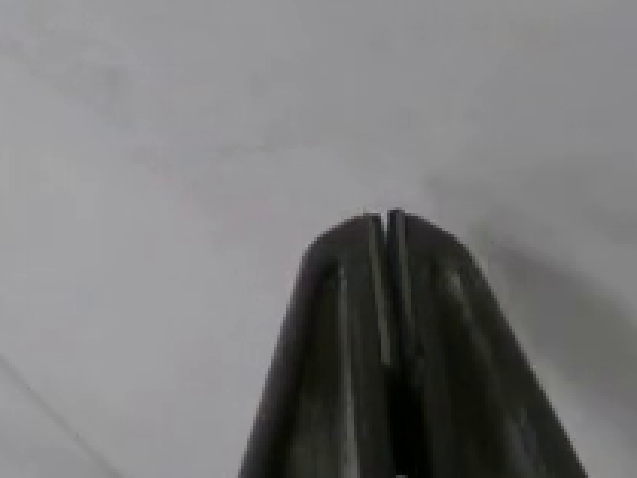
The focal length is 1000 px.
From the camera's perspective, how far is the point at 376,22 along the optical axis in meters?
0.124

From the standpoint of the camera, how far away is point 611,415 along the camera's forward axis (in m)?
0.183

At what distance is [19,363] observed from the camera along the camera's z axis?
1.195 ft

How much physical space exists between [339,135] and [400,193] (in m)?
0.014

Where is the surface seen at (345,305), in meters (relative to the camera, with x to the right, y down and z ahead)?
(0.003, 0.008, 0.115)

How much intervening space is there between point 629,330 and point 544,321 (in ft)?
0.047

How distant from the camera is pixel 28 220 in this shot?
233mm

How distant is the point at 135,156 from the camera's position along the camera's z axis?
0.595ft

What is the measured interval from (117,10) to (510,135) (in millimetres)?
59

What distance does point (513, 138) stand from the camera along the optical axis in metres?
0.131

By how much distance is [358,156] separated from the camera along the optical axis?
150 mm

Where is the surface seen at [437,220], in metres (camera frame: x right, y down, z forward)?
(0.018, -0.003, 0.154)

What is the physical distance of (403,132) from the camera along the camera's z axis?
14.0cm

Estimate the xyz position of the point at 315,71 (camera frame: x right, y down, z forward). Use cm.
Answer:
(-0.1, -2.3, 13.8)

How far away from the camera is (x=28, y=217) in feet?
0.757
